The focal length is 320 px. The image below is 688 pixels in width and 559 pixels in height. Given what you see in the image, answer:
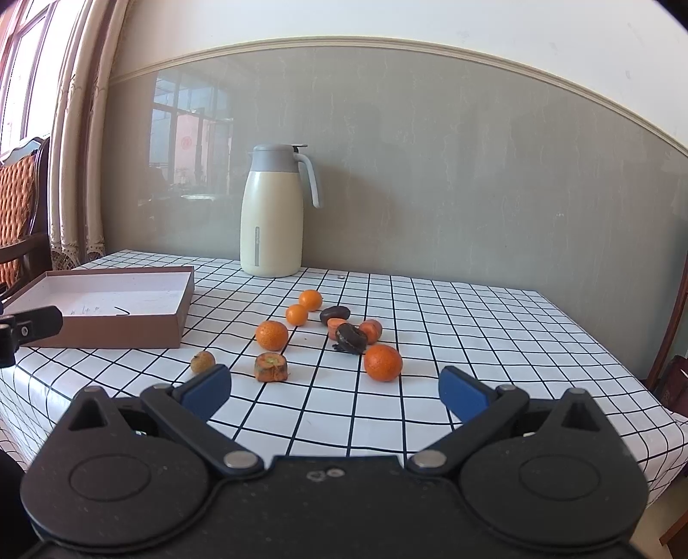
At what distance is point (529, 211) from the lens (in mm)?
659

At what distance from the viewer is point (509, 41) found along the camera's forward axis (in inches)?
21.19

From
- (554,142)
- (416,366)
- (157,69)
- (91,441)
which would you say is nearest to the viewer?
(91,441)

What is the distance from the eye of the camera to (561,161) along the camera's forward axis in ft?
1.986

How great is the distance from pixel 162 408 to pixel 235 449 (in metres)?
0.028

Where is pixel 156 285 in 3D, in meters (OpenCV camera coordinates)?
(-0.330, -0.012, 0.525)

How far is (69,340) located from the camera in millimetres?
313

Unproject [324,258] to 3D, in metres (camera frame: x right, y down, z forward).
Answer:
(-0.028, -0.081, 0.762)

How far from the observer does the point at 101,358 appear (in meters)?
0.315

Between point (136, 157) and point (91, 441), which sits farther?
point (136, 157)

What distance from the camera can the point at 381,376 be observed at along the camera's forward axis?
33.3 cm

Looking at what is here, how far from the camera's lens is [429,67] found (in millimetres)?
592

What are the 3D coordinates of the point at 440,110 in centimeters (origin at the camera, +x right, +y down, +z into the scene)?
(23.8, -41.7, 62.3)

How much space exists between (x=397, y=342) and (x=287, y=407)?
0.199 meters

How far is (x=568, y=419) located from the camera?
0.221 feet

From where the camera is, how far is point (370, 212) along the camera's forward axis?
0.717 metres

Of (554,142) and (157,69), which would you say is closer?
(554,142)

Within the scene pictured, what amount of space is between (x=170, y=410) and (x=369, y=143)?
712 mm

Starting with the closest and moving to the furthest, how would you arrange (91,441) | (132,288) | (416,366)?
(91,441) < (416,366) < (132,288)

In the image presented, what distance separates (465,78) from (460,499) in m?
0.816

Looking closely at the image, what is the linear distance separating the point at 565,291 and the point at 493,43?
2.219ft

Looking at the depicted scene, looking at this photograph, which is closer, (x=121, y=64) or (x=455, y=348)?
(x=455, y=348)

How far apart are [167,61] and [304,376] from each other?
0.930m
